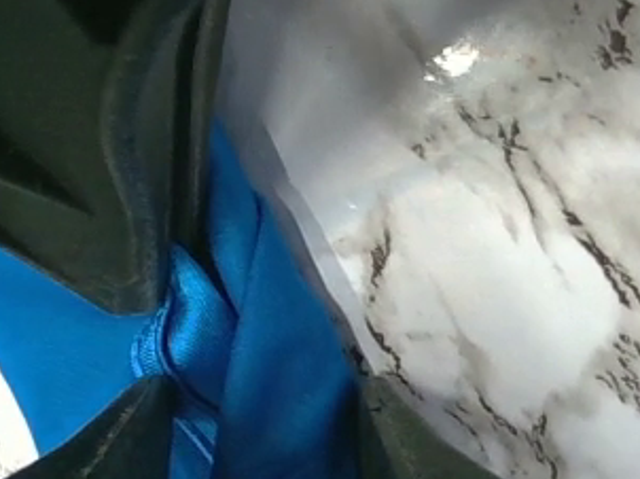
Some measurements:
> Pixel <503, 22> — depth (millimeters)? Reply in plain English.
Pixel <503, 22> has a depth from the camera of 122 millimeters.
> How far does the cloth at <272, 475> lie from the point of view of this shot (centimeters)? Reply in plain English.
The distance between the lens and the cloth at <272, 475> is 13.8 centimeters.
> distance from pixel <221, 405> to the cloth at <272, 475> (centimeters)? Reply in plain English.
The cloth at <272, 475> lies at a distance from pixel <221, 405> of about 1.5 centimeters.
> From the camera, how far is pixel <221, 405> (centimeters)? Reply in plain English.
Relative to the camera, pixel <221, 405> sits at a depth of 13.7 centimeters.
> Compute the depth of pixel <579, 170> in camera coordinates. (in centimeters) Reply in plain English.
From the viewpoint of this photo, pixel <579, 170> is 12.3 centimeters away.
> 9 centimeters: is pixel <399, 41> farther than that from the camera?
Yes.
